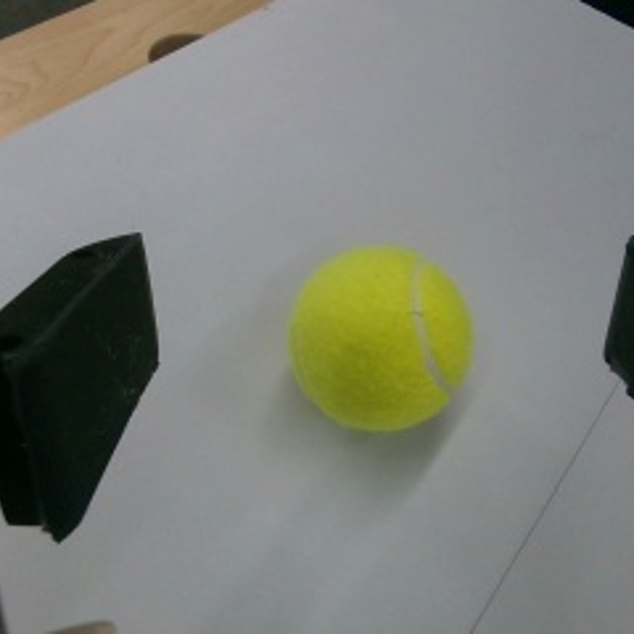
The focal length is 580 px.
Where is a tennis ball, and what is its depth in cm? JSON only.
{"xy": [381, 342], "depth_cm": 18.0}
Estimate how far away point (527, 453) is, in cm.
22.8
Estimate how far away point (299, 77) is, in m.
0.340
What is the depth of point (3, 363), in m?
0.066
